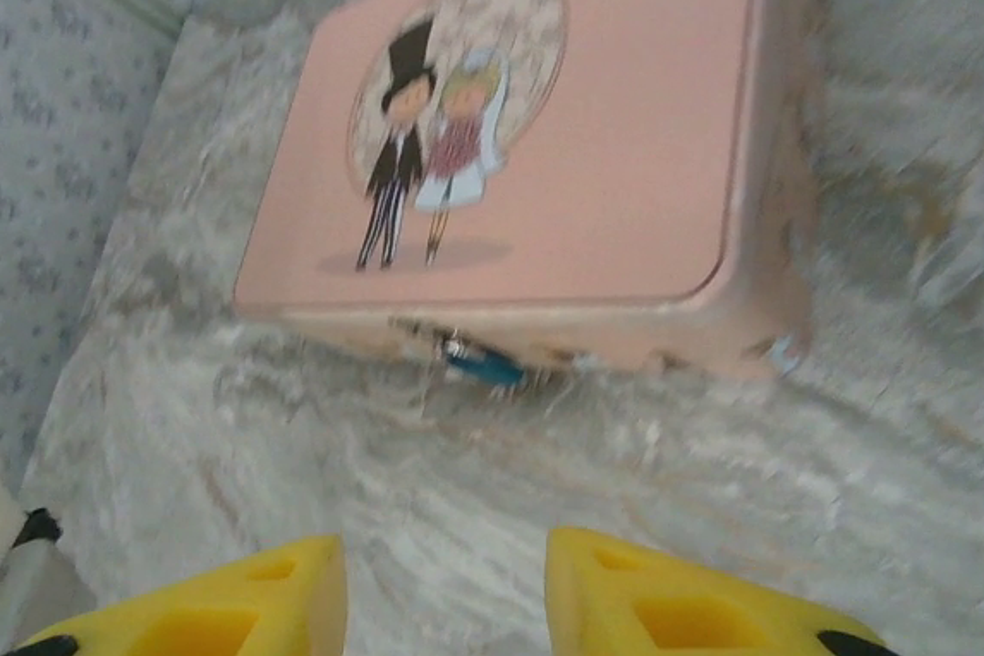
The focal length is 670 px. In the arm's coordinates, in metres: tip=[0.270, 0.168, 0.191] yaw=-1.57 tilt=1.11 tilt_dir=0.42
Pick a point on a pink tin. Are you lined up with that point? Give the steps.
Pink tin: at (541, 155)
Going straight down, the gripper lands at: (790, 621)
Error right in the image: about -0.023 m
Error up in the image: about 0.144 m
Image right, in the arm's axes = (cos(yaw), sin(yaw)) = (cos(-1.57), sin(-1.57)) = (0.001, -1.000)
Image up, in the arm's axes = (-sin(yaw), cos(yaw)) = (1.000, 0.001)
Move = error right * image right + error up * image up = -0.023 * (0.001, -1.000) + 0.144 * (1.000, 0.001) = (0.144, 0.023) m
Target = tip + move = (0.270, 0.168) + (0.144, 0.023) = (0.414, 0.191) m
Length of the move = sqrt(0.144^2 + 0.023^2) = 0.146 m
Lined up (within 0.02 m)? 0.146 >= 0.02, so no
